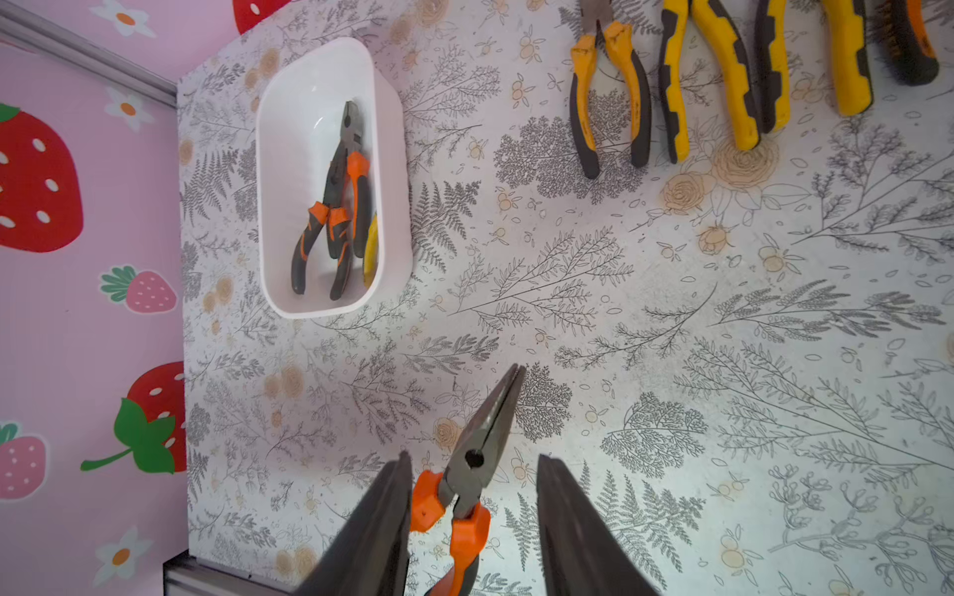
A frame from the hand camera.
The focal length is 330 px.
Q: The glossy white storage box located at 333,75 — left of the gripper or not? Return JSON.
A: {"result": true}
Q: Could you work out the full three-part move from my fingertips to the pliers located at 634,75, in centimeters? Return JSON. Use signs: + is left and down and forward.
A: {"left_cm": -12.5, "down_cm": -11.2, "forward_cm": 23.9}
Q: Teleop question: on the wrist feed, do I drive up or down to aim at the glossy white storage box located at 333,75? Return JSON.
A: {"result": "up"}
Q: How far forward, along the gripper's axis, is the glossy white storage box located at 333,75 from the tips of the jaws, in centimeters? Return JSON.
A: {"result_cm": 36.6}
